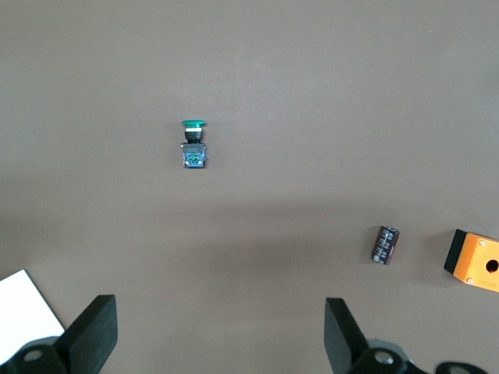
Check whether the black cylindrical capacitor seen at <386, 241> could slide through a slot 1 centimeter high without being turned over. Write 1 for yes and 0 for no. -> 0
